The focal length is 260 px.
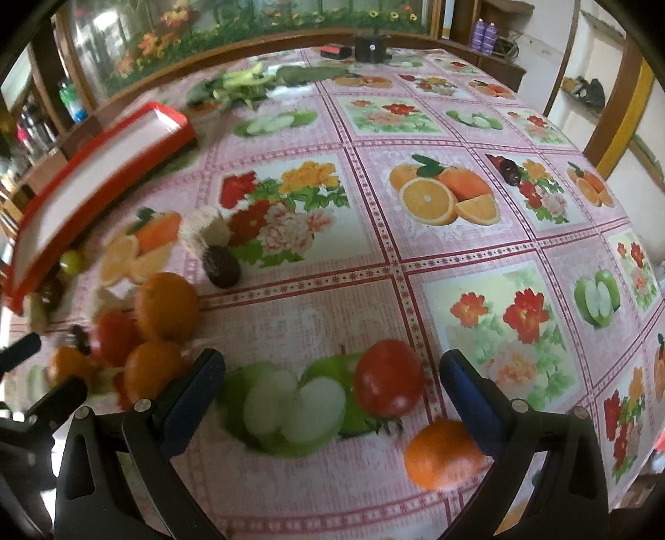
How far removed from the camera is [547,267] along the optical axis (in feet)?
0.446

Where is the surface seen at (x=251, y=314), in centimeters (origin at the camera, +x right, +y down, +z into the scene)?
(-4.1, 1.9, 12.7)

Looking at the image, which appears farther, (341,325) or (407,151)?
(407,151)

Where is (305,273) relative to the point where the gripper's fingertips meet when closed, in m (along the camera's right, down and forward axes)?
(-0.015, -0.038, 0.008)

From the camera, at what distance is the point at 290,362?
11.5cm

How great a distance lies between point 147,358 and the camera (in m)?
0.085

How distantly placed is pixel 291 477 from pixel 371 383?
60 mm

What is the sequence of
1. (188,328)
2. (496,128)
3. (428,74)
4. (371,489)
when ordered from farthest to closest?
1. (428,74)
2. (496,128)
3. (188,328)
4. (371,489)

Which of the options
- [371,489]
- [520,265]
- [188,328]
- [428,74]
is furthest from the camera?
[428,74]

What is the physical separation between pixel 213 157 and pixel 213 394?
0.647 feet

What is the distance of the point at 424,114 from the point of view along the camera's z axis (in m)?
0.229

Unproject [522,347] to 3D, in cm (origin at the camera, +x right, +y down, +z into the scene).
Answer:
(11.0, 4.0, 11.2)

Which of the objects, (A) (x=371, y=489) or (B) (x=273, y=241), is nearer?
(A) (x=371, y=489)

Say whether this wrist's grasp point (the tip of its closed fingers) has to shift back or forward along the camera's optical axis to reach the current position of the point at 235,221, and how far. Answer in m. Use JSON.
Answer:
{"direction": "forward", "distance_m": 0.028}

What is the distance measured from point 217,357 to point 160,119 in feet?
1.233

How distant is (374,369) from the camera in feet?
0.300

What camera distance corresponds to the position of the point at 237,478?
0.086 m

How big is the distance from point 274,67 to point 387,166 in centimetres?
36.8

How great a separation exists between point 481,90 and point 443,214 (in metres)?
0.343

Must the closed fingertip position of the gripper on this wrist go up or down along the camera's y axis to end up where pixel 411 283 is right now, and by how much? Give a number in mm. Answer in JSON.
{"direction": "up", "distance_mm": 33}

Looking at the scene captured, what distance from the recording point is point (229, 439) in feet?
0.315

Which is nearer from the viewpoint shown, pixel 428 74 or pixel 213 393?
pixel 213 393

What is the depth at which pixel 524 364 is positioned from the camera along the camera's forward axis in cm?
10.7

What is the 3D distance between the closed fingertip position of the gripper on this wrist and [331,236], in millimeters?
63

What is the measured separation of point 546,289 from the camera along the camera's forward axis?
5.04 inches

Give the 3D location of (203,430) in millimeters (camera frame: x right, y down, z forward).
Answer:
(-62, 75, 98)

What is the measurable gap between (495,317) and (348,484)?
0.379 ft
